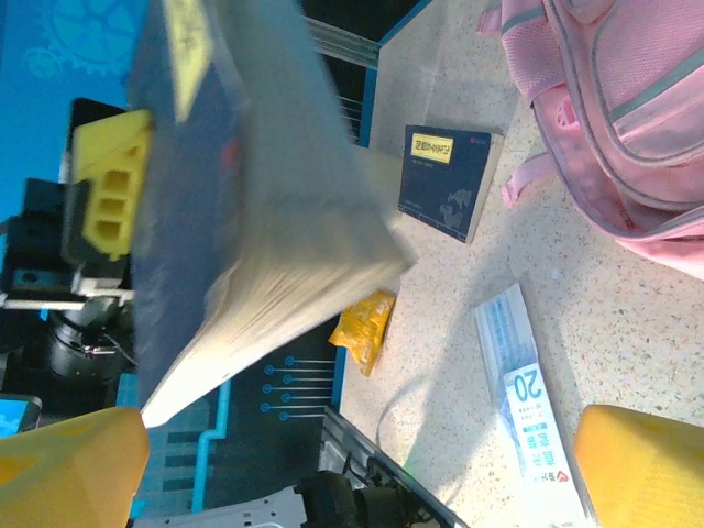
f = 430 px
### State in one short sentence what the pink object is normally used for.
It is used for carrying belongings on your back.

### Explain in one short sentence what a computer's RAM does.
RAM temporarily holds the data and programs that the computer is currently using.

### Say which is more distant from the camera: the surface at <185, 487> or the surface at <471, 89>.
surface at <185, 487>

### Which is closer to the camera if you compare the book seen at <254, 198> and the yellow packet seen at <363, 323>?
book

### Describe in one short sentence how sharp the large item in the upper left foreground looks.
It looks blurry, as if it was moving or out of focus.

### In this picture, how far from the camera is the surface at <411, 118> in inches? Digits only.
27.0

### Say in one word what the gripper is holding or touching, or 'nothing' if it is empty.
Nothing

